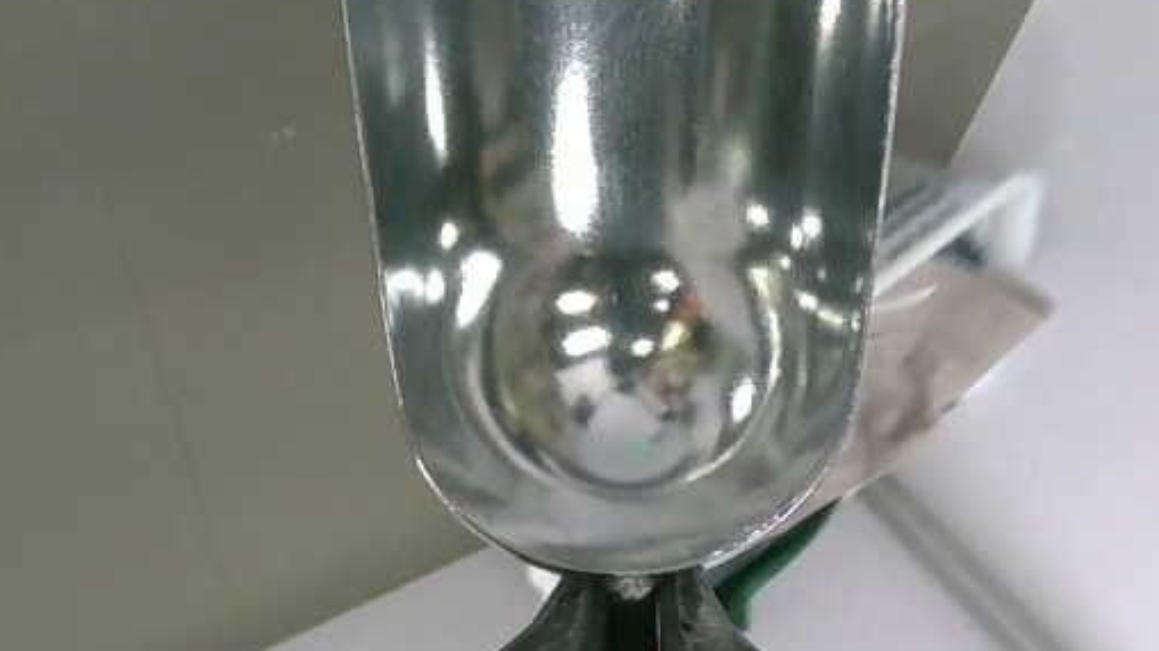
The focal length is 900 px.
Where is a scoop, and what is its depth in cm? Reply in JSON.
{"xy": [622, 94], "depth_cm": 9.9}
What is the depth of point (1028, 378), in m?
0.650
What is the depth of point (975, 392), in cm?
69.0
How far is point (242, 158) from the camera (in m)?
0.310
